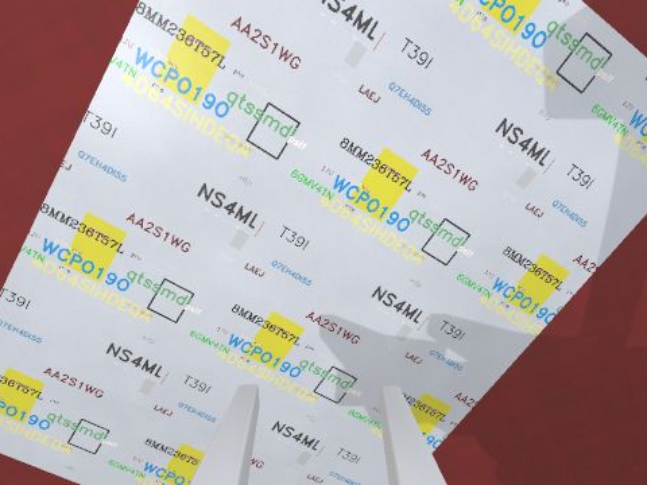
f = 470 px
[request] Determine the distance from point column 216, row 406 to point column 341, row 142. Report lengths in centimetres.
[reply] Just about 13.5 cm.
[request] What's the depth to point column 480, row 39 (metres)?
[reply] Depth: 0.170 m.
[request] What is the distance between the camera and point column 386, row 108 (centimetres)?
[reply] I'd say 17.7 cm.
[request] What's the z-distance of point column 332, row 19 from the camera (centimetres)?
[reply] 16.5 cm from the camera.
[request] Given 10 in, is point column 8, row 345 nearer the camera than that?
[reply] Yes
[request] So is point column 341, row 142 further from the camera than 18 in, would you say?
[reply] No
